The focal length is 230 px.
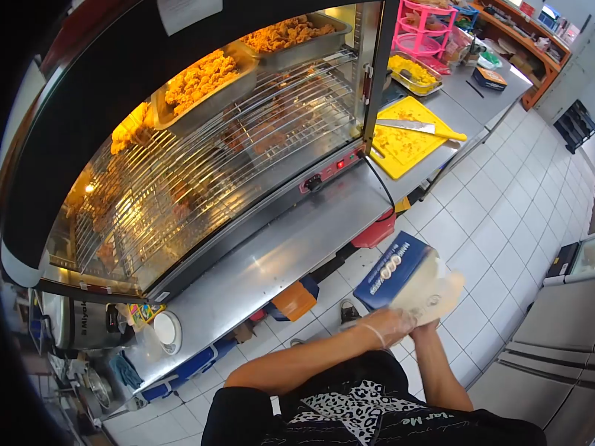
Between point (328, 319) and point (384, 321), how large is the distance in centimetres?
107.0

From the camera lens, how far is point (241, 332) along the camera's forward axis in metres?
1.213

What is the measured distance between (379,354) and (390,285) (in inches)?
8.61

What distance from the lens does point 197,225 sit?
0.594m

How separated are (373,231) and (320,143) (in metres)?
0.691

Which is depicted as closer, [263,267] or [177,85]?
[177,85]

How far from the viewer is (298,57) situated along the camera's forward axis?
346 millimetres

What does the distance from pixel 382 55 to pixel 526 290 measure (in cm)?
192.4

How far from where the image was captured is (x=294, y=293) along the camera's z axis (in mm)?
1095

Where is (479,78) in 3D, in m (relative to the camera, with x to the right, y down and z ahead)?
(0.892, -0.773, 0.715)

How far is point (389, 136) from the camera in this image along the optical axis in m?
0.701

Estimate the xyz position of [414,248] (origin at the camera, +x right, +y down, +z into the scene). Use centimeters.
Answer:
(24.3, 5.5, 43.1)

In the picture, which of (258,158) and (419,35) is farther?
(419,35)

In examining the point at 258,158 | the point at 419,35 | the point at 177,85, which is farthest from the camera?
the point at 419,35

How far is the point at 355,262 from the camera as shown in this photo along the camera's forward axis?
1438mm

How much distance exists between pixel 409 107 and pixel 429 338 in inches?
31.75

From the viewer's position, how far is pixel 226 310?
65.4 cm

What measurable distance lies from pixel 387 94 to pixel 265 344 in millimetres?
1655

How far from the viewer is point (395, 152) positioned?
26.83 inches

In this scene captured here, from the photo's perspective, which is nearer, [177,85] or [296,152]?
[177,85]

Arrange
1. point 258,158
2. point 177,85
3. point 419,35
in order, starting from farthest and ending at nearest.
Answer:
point 419,35 > point 258,158 > point 177,85

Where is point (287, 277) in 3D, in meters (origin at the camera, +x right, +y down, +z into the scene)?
(-0.032, 0.155, 0.640)

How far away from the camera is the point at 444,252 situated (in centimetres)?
130.7
